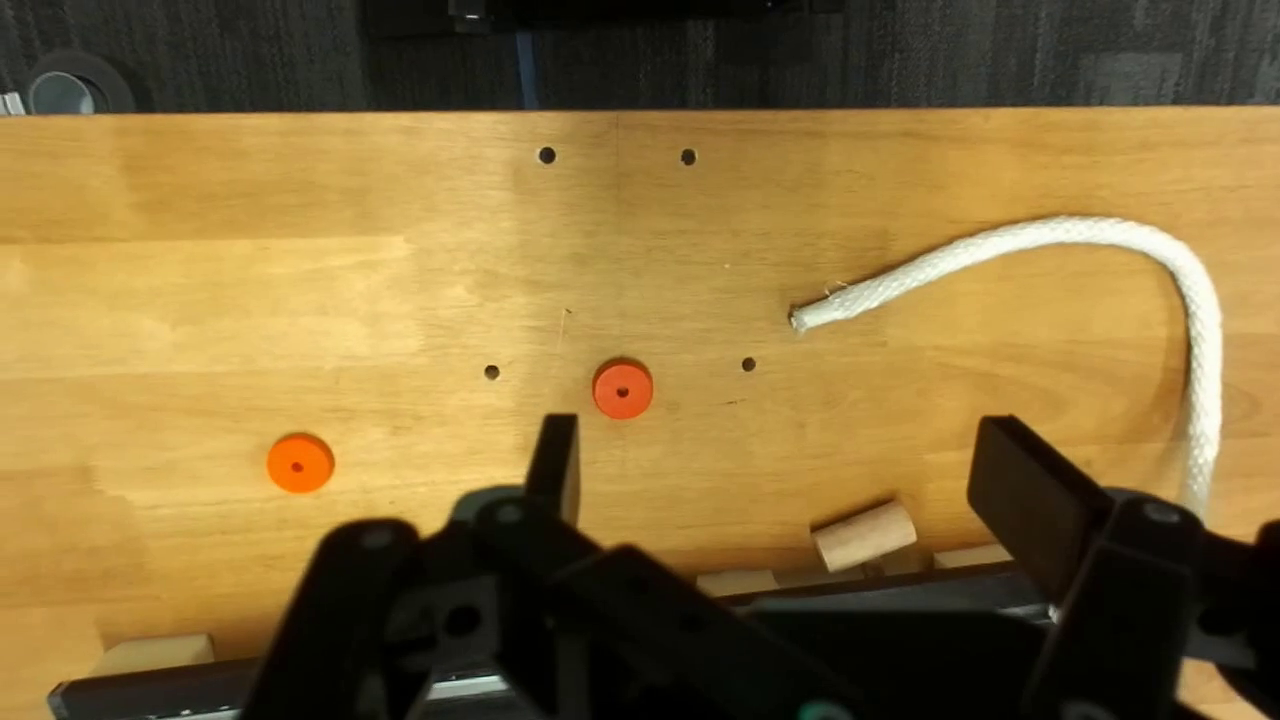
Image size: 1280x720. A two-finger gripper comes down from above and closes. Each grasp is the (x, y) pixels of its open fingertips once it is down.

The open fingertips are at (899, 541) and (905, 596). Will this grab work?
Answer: No

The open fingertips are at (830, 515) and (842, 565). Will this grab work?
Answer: Yes

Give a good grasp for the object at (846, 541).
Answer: [[810, 559], [912, 506]]

